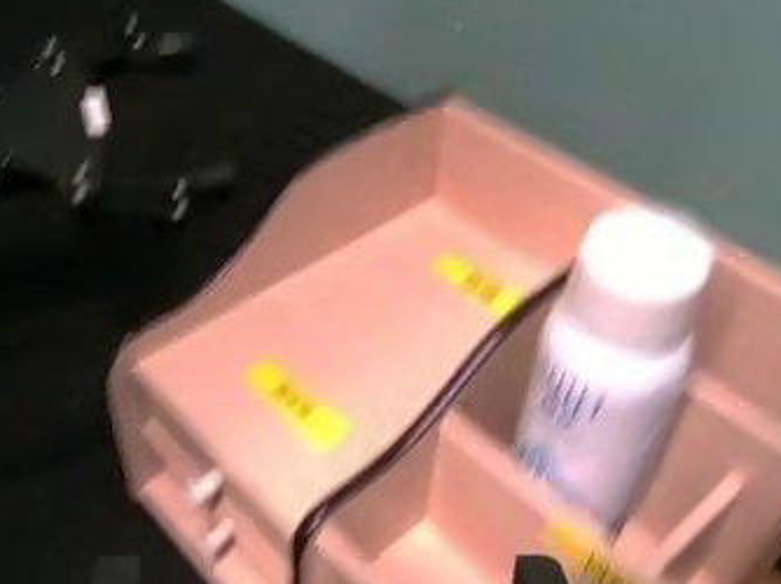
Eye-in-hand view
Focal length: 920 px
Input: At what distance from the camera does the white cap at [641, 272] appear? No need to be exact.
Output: About 0.25 m.
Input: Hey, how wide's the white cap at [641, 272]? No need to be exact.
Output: Roughly 0.03 m.
